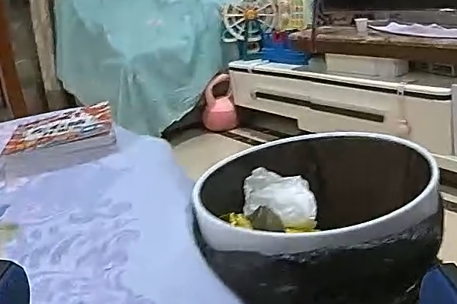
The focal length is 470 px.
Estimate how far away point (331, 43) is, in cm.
156.2
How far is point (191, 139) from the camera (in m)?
2.13
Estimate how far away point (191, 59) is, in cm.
206.4
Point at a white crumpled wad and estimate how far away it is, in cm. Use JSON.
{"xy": [281, 196], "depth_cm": 40.4}
